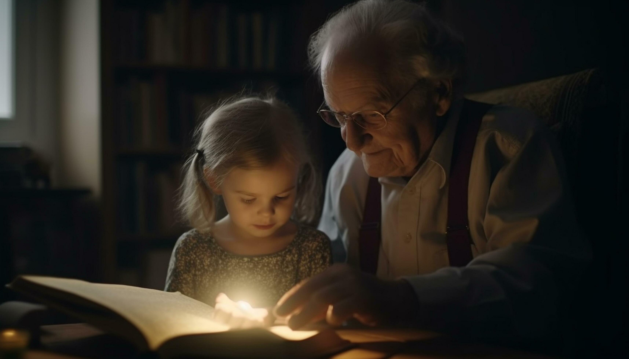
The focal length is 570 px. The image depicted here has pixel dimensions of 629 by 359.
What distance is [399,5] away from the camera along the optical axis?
117 centimetres

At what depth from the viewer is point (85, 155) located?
259 centimetres

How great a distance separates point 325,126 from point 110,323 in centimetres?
199

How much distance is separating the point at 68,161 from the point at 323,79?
204 centimetres

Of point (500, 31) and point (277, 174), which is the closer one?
point (277, 174)

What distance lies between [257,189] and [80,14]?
73.1 inches

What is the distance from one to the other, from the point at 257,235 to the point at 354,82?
0.38m

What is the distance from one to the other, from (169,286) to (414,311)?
58cm

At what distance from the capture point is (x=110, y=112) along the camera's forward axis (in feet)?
7.91

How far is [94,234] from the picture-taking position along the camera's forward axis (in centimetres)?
255

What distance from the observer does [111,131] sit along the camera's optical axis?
7.93ft

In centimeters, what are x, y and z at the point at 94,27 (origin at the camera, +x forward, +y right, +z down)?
(237, -91, -63)

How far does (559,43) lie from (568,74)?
10.6 inches

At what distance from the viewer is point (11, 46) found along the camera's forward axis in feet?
9.20

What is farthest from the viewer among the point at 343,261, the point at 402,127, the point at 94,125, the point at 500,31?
the point at 94,125

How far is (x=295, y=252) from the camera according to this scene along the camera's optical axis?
1273mm

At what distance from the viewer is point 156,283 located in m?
2.54

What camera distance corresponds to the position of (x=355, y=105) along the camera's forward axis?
44.6 inches

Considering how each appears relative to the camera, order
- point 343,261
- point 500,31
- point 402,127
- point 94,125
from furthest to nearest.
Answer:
point 94,125, point 500,31, point 343,261, point 402,127

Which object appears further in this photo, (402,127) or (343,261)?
(343,261)

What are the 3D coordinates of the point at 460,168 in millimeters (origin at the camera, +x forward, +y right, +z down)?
(1117, 286, -22)

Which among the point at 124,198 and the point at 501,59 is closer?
the point at 501,59

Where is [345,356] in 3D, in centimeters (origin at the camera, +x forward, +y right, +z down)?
(71, 4, 22)
